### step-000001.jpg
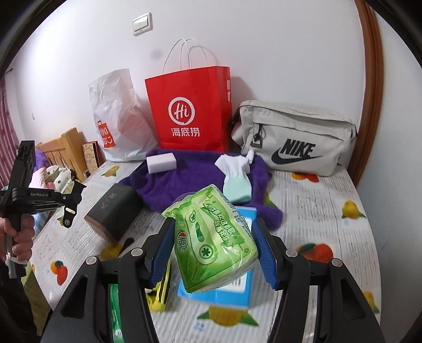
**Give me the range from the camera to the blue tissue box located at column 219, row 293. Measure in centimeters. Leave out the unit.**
15.9

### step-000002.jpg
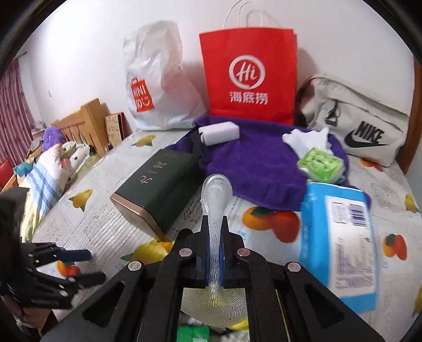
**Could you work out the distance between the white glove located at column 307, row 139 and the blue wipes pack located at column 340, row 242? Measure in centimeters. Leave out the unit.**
22.0

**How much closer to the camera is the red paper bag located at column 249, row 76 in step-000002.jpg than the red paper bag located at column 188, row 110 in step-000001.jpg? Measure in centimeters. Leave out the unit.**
10.1

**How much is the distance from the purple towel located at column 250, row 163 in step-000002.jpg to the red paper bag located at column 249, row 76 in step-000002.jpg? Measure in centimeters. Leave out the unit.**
21.1

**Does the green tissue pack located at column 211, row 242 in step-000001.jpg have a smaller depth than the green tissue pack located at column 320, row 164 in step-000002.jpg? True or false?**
True.

